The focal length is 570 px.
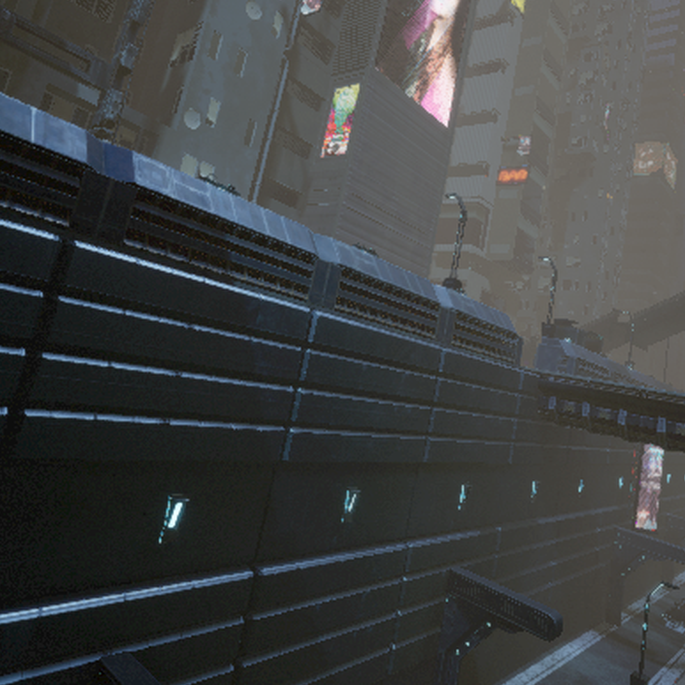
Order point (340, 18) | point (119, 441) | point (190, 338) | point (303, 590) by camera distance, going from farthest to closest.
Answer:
point (340, 18), point (303, 590), point (190, 338), point (119, 441)

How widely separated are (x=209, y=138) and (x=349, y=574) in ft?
62.1

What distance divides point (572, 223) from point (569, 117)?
47.8 feet

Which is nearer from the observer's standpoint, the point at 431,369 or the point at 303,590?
the point at 303,590

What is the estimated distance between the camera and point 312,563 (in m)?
15.1

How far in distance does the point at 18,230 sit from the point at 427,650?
17432 millimetres

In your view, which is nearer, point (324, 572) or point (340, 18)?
point (324, 572)

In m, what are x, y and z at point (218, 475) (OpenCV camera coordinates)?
(-2.62, 2.72, 12.74)

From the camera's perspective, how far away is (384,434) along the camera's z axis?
1666 cm

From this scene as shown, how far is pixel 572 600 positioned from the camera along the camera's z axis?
2983 centimetres

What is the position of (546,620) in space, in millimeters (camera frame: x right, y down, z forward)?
(5990, 7912, 17858)

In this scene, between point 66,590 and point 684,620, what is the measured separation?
3479cm

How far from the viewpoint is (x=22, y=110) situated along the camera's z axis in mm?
9369

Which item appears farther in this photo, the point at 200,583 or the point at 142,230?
the point at 200,583

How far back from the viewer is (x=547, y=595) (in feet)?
87.8

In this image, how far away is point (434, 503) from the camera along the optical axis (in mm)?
19338

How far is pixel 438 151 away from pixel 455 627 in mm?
27069

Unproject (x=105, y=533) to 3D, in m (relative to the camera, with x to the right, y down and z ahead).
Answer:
(-4.28, 3.36, 11.06)

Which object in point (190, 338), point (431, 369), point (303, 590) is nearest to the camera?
point (190, 338)

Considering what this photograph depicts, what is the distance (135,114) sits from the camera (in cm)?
2242

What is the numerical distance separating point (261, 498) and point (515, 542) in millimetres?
13973

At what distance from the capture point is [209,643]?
1297cm

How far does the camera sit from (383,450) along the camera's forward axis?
16596 millimetres
